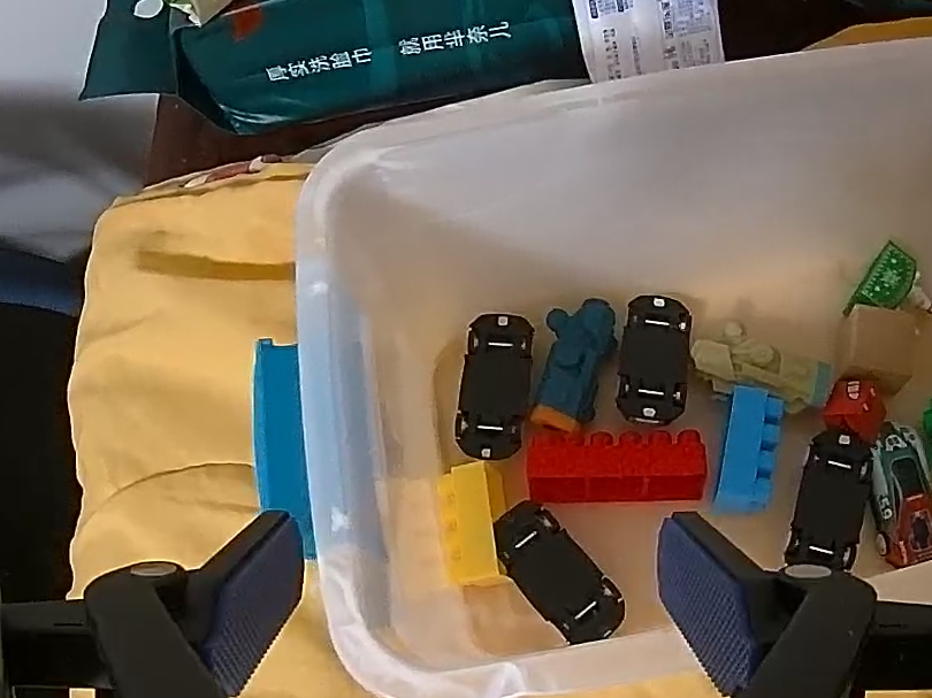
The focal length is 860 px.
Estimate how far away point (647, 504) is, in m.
0.36
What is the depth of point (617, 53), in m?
0.40
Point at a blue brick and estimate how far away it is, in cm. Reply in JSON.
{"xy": [748, 449], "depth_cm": 34.1}
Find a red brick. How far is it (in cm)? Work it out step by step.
Pixel: (619, 466)
Opposite edges: (525, 466), (708, 466)
Span in pixels = 708 - 525 = 183 px
Actual span ≈ 7.6 cm
Depth = focal length · actual span / span in pixels = 860 · 7.6 / 183 = 35.7 cm
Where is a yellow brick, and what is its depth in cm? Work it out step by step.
Pixel: (468, 520)
Opposite edges: (469, 464), (479, 585)
Span in pixels = √((479 - 469)² + (585 - 464)²) = 121 px
Actual span ≈ 5.1 cm
Depth = focal length · actual span / span in pixels = 860 · 5.1 / 121 = 36.2 cm
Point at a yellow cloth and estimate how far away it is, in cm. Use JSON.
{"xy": [182, 391], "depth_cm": 41.5}
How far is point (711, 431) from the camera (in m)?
0.36
